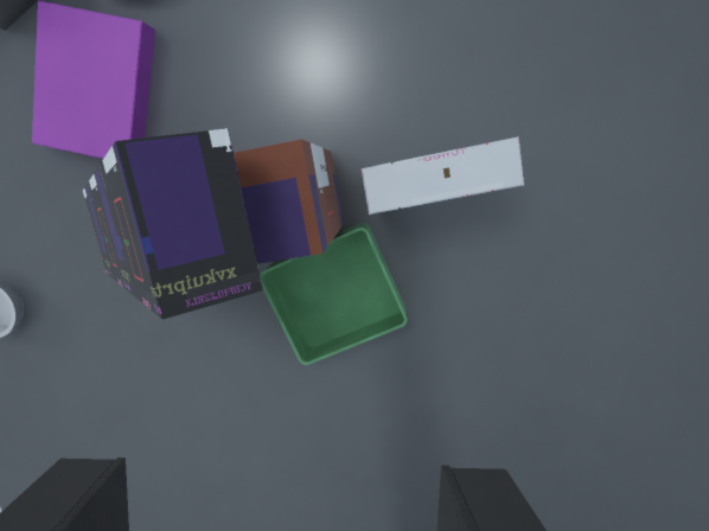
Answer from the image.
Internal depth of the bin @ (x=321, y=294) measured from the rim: 3.1 cm
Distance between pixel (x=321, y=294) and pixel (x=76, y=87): 23.9 cm
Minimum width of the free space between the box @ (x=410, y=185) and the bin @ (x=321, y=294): 1.7 cm
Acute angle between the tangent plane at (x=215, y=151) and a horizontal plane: 37 degrees
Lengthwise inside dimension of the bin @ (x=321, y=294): 8.6 cm
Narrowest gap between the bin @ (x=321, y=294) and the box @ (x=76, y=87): 12.9 cm
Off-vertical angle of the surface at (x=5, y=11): 0 degrees
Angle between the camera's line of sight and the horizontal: 79 degrees
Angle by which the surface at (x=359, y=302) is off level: 0 degrees
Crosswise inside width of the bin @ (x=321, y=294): 7.7 cm
